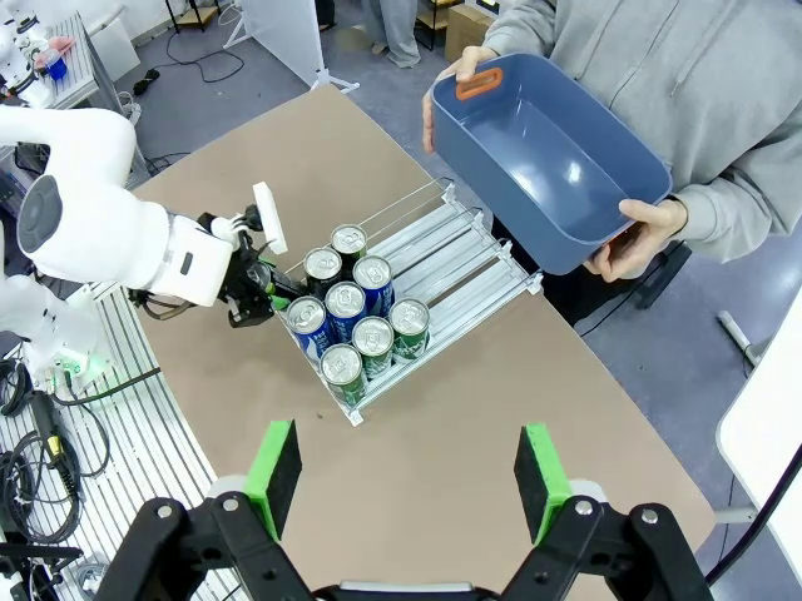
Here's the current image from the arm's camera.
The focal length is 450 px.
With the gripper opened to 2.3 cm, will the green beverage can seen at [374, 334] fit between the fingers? Nope.
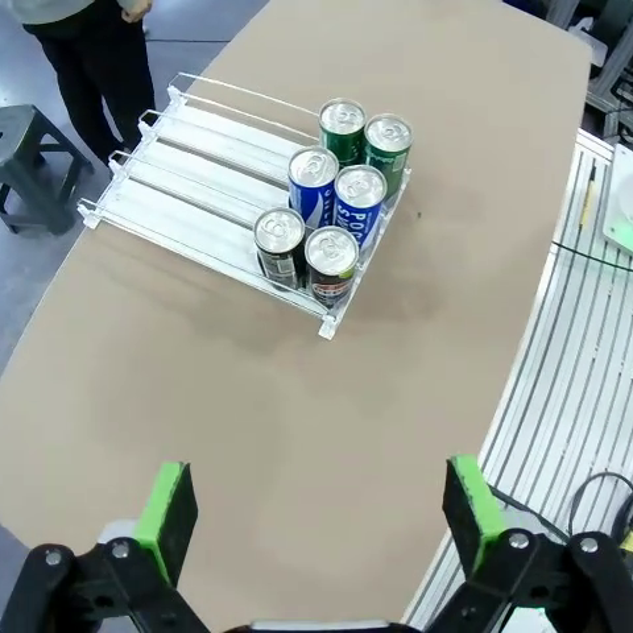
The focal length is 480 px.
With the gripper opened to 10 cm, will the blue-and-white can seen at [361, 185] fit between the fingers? Yep.
